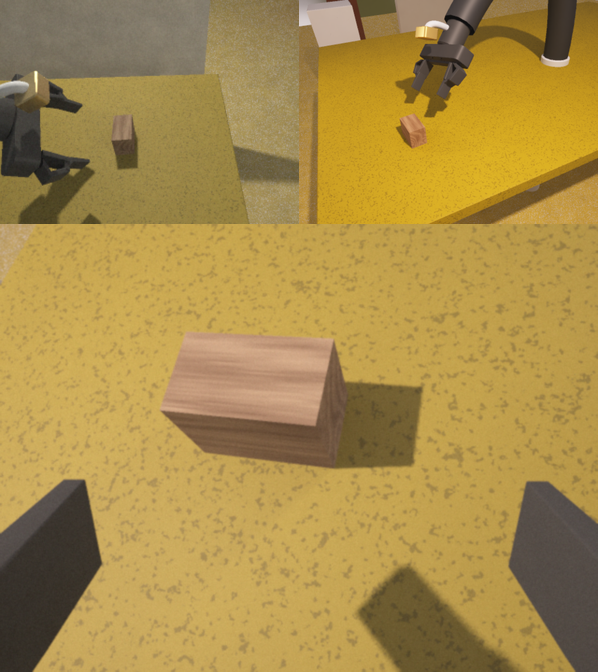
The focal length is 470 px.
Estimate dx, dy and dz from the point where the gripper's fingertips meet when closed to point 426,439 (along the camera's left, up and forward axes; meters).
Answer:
(-0.051, 0.021, 0.083)

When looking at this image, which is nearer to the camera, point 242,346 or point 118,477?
point 242,346

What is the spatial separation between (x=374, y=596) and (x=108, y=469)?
0.13 metres

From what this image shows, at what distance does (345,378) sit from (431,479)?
5.9cm

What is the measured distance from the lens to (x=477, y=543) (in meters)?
0.17

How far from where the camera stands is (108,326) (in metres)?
0.26

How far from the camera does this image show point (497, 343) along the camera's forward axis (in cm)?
20.3

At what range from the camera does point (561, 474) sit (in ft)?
0.58

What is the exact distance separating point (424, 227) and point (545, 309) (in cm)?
7.4

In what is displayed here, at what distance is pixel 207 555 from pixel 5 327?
0.19 m

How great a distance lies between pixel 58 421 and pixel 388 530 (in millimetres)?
171

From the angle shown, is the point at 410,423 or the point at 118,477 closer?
the point at 410,423

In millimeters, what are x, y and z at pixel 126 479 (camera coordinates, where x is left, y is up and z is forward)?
(79, -14, 218)

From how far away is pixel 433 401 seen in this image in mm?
200

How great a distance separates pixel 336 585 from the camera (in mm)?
180

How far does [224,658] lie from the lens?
0.18 m

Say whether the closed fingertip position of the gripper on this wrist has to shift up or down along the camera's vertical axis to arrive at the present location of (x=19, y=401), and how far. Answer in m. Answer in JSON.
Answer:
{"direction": "up", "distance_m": 0.043}

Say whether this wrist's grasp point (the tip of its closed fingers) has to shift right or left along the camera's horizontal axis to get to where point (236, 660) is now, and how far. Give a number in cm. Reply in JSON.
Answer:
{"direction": "left", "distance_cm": 2.4}

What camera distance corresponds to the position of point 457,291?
218 millimetres

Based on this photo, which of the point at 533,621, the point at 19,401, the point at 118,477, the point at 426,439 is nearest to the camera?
the point at 533,621

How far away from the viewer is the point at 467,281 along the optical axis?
0.717 feet

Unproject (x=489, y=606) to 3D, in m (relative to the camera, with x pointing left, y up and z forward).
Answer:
(-0.067, -0.056, 0.166)

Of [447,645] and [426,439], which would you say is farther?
[426,439]

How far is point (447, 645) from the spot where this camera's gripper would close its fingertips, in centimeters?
8.8

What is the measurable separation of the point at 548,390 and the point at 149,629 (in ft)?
0.61

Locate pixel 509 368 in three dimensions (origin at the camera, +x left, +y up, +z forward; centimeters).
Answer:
(-8.8, 3.3, 19.8)

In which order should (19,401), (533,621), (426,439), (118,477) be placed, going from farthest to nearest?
(19,401)
(118,477)
(426,439)
(533,621)
